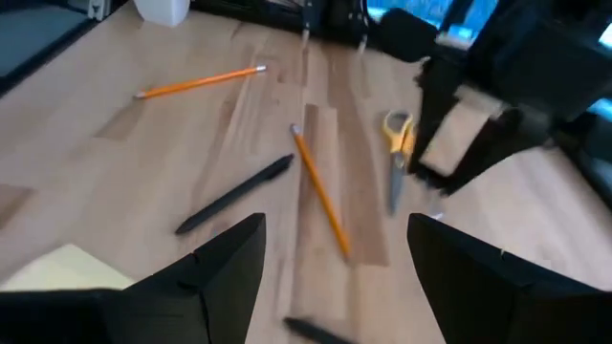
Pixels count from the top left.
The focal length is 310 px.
Point column 488, row 173 appears at a camera distance of 40.8 cm.
In the depth comparison of point column 405, row 94 and point column 292, row 210, the closer one is point column 292, row 210.
Point column 75, row 199 appears at a camera distance of 25.7 cm.
Measured point to point, point column 292, row 210 and point column 405, row 94 are 31.6 cm apart.
A straight line from point column 180, row 197 to point column 318, row 283 would be 14.5 cm long.
The distance separating point column 183, row 182 and point column 488, row 173 is roughly 37.1 cm.
Point column 183, row 182 sits 29.4 cm from the camera.
The z-distance from the camera to point column 318, row 283 is 25.6 cm.
